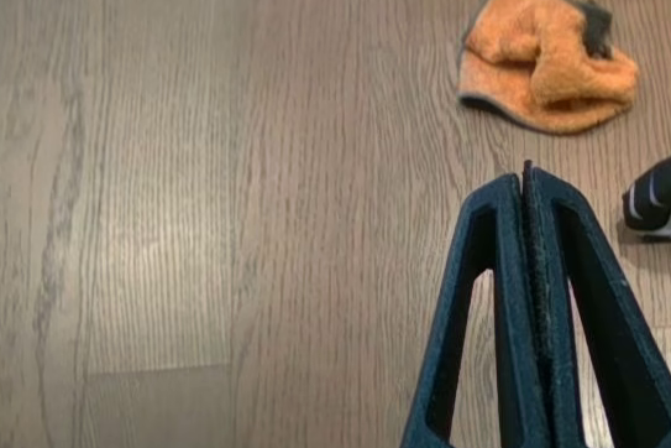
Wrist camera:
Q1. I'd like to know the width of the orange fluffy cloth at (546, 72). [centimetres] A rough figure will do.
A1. approximately 12 cm

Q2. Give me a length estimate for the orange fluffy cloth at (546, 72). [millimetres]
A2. approximately 167 mm

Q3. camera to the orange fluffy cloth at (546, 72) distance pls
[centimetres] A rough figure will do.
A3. approximately 70 cm

